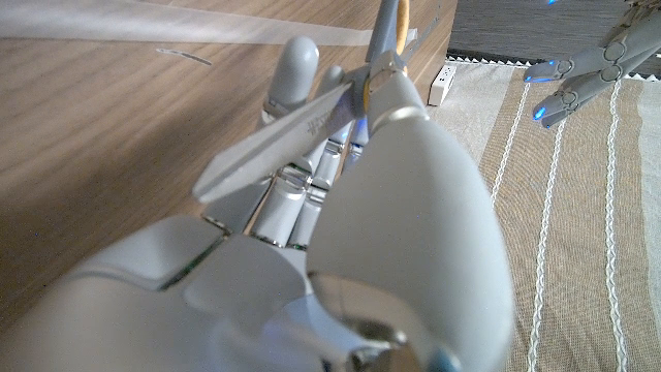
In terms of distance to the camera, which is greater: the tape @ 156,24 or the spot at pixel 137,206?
The spot at pixel 137,206 lies farther out.
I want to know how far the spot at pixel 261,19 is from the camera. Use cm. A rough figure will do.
About 21 centimetres.
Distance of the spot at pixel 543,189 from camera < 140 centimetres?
Yes
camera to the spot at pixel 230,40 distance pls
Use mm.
191 millimetres.
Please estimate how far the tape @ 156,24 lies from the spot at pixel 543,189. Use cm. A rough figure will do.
77 centimetres or so.
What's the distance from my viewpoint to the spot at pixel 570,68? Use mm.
Depth: 203 millimetres.
